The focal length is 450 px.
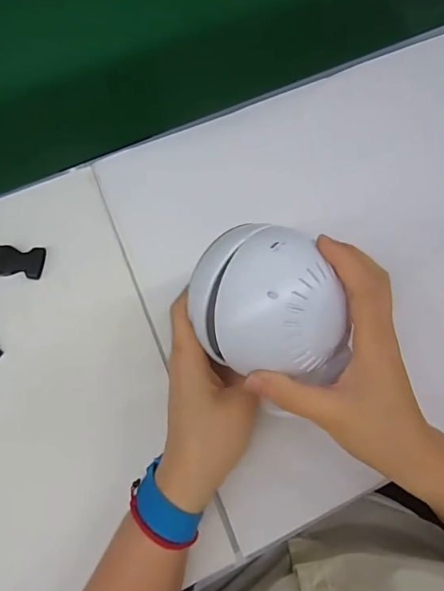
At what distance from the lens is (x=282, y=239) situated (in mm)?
288

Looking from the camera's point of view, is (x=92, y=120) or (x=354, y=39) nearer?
(x=354, y=39)

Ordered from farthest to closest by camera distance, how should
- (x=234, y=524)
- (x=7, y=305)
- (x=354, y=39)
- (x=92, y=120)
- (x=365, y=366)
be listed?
(x=92, y=120) → (x=354, y=39) → (x=7, y=305) → (x=234, y=524) → (x=365, y=366)

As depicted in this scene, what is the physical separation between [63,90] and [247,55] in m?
0.334

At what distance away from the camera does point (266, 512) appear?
15.26 inches

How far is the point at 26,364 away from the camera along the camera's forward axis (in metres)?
0.423

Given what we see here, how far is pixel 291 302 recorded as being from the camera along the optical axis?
0.889 feet

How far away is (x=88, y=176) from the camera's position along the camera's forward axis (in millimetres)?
449

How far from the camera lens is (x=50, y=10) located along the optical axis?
2.277 feet

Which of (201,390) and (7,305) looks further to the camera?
(7,305)

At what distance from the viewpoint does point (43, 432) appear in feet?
1.358

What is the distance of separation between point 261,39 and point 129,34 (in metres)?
0.237

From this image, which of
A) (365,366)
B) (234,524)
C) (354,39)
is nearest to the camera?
(365,366)

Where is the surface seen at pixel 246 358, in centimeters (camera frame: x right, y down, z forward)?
(1.6, 3.9, 29.4)

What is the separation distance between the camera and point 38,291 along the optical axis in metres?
0.430

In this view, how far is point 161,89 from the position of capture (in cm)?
80.8

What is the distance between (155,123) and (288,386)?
68.8 centimetres

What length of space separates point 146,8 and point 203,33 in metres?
0.108

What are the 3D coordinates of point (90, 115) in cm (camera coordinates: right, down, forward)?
(-23.8, -33.0, 79.0)

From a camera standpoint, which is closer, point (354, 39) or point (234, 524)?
point (234, 524)

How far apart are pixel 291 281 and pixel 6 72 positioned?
0.669 meters

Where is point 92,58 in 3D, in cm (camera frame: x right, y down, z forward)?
(-22.8, -42.0, 75.4)

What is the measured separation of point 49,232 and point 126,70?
49.2 centimetres
